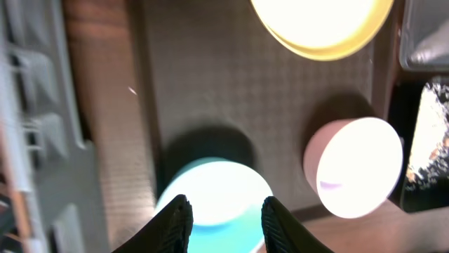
fingertip distance (the yellow plate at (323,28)): 25 centimeters
